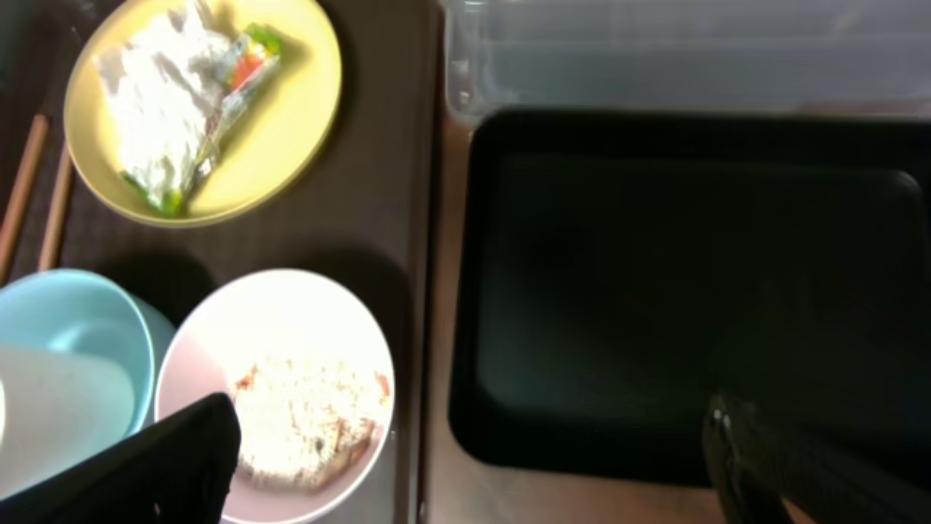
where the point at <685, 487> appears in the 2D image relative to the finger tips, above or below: below
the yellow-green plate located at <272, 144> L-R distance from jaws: 12.4 cm to the left
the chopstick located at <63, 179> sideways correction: 26.7 cm to the left
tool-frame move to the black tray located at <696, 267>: 13.3 cm to the right / 4.4 cm down / 17.2 cm forward
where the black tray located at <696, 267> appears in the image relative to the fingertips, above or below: above
